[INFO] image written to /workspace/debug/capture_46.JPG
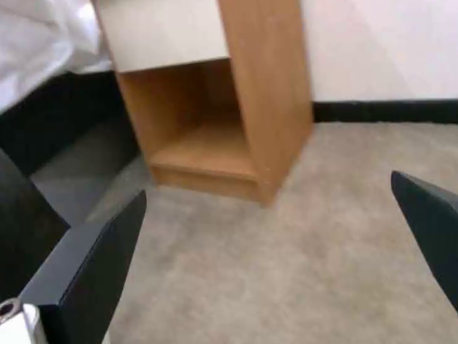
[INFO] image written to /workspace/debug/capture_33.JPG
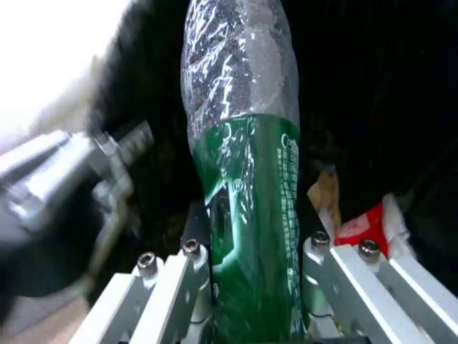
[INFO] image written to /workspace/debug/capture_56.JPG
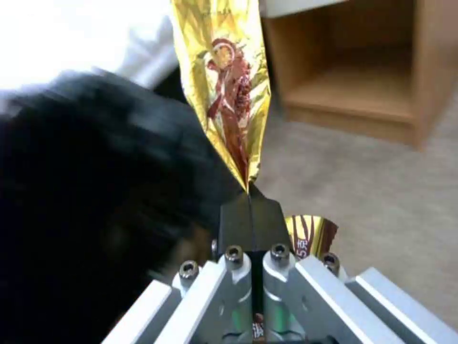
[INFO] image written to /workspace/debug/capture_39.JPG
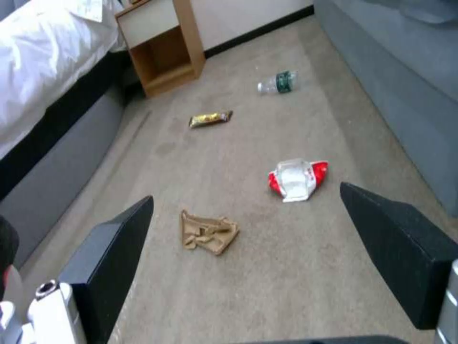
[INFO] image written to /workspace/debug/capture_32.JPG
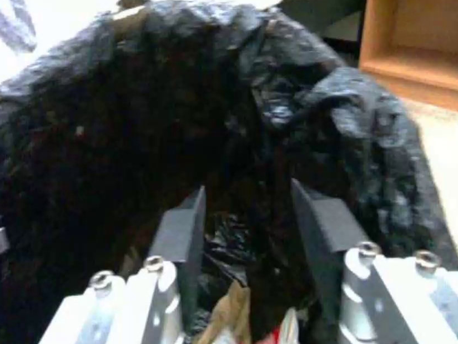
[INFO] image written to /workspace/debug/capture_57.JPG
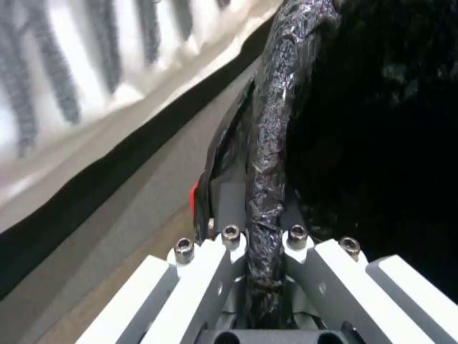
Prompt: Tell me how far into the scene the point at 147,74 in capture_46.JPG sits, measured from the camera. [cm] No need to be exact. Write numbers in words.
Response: eighty-seven centimetres

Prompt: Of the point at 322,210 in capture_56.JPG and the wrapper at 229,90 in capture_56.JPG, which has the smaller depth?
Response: the wrapper at 229,90 in capture_56.JPG

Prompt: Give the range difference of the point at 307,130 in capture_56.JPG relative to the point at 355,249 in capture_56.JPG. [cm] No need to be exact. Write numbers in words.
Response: twenty-nine centimetres

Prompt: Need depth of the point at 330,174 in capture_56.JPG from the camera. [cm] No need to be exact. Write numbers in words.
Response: fifty-eight centimetres

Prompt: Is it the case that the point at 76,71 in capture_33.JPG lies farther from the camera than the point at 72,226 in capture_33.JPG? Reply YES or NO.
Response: YES

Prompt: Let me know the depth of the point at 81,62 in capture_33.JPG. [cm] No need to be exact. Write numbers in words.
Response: thirty-eight centimetres

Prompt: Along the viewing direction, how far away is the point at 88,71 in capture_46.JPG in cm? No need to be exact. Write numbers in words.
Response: seventy-nine centimetres

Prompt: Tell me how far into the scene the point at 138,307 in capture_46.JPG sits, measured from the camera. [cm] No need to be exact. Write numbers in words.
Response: sixty-two centimetres

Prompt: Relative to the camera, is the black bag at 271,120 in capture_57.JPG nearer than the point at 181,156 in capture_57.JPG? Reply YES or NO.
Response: YES

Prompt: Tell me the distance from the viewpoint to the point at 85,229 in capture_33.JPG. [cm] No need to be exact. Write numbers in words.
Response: fourteen centimetres

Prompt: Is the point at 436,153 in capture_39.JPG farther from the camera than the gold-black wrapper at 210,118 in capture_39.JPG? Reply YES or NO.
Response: NO

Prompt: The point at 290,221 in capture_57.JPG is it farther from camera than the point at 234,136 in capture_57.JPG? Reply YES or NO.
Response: NO

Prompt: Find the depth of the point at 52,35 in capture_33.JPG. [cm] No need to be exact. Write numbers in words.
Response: thirty-six centimetres

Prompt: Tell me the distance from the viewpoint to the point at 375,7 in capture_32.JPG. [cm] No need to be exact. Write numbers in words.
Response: one hundred centimetres

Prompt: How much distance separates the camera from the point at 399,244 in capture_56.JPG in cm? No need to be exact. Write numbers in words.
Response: forty-one centimetres

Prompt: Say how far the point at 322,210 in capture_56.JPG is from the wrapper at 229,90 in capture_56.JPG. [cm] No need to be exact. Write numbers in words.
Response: forty-six centimetres

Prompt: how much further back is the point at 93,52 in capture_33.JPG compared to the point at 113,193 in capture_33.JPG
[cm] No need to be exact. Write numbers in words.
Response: twenty-two centimetres

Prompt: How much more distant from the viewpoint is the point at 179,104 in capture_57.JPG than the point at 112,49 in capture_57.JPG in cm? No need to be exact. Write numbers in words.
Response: nineteen centimetres

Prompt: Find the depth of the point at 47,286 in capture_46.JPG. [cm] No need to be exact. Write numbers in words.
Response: eight centimetres

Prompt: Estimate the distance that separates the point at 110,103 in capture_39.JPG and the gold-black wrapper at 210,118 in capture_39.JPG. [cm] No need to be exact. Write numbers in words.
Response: seventy-three centimetres

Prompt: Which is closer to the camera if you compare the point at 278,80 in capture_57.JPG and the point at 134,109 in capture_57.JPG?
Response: the point at 278,80 in capture_57.JPG

